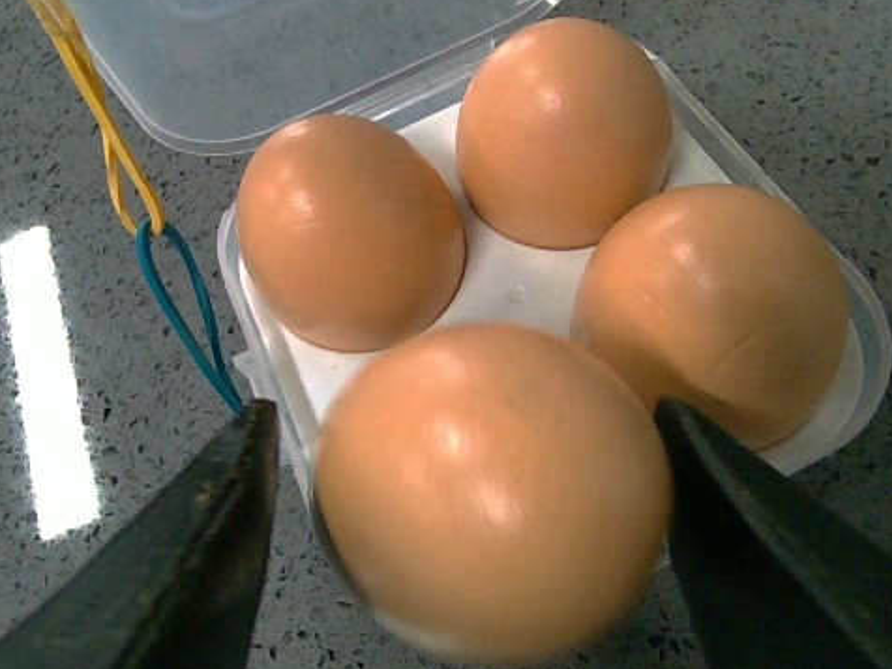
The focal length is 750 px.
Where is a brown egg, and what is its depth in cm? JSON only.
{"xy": [495, 488], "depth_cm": 7.6}
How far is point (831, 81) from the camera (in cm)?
18.9
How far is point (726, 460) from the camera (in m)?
0.084
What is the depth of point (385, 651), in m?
0.140
